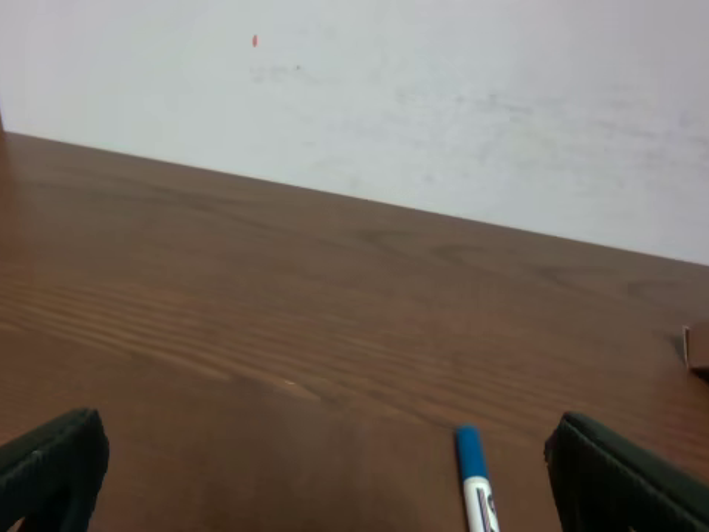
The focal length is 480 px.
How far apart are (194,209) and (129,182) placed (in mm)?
108

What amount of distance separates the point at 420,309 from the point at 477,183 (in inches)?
9.42

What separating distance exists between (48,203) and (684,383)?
63.2 centimetres

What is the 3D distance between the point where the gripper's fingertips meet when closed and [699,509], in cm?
6.0

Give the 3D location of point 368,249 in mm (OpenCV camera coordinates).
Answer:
(14, -18, 521)

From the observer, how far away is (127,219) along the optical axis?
1.620 feet

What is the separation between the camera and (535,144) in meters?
0.574

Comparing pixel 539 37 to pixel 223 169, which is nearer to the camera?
pixel 539 37

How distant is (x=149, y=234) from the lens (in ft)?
1.565

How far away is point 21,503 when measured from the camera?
0.223ft

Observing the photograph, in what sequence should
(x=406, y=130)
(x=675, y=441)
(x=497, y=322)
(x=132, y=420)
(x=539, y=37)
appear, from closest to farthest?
(x=132, y=420) < (x=675, y=441) < (x=497, y=322) < (x=539, y=37) < (x=406, y=130)

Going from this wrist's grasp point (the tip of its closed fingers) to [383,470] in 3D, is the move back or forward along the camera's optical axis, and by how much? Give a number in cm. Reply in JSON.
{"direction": "forward", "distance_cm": 18.9}

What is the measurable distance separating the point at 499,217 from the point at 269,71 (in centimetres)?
33.9

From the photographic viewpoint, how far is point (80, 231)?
1.513ft

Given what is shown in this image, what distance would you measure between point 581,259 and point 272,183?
0.393 metres

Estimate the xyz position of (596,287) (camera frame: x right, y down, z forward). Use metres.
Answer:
(0.258, 0.023, 0.529)

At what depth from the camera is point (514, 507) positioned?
278 millimetres

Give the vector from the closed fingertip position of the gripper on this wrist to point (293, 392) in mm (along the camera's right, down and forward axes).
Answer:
(-35, 52, 230)

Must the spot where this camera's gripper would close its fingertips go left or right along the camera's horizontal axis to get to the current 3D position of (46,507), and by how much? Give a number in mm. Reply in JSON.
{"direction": "left", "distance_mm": 45}

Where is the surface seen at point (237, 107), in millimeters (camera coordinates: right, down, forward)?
(-148, -200, 595)

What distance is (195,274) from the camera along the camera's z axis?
0.427 meters

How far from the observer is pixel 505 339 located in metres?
0.419

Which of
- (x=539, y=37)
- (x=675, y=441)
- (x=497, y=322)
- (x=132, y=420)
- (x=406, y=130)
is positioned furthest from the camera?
(x=406, y=130)

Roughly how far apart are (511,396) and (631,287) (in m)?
0.271

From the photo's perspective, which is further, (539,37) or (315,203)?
(315,203)

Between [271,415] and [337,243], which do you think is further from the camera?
[337,243]

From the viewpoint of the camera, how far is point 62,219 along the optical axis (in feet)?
1.561
